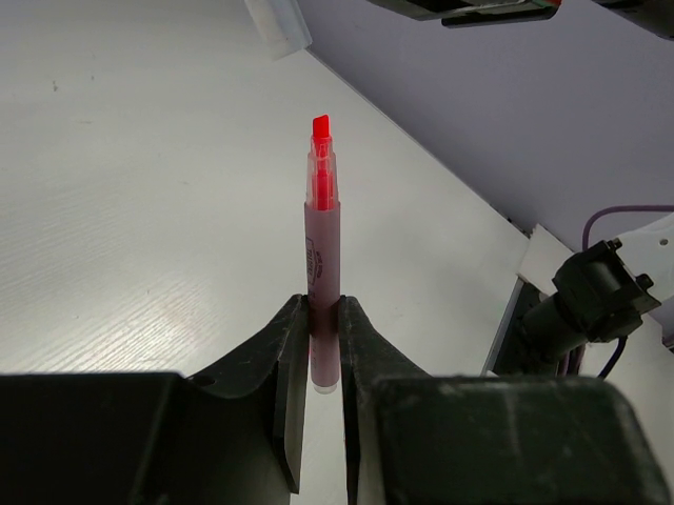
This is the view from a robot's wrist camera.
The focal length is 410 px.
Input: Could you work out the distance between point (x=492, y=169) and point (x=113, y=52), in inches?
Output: Approx. 23.5 inches
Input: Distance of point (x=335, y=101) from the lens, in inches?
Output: Approx. 26.2 inches
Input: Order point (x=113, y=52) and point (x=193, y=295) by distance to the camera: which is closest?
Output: Point (x=193, y=295)
